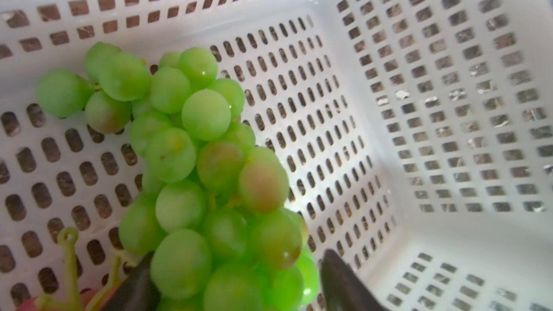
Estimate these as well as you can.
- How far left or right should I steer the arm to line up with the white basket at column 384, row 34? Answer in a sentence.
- In the left-right direction, the white basket at column 384, row 34 is displaced from the claw by 10.0cm right.
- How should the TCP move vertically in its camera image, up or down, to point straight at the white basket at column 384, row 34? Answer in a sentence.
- In the gripper's camera frame, the direction toward the white basket at column 384, row 34 is up.
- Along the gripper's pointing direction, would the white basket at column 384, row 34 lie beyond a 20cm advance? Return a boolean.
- False
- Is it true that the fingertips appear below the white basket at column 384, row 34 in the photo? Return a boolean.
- True.
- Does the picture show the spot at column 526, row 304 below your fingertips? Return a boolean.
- True.
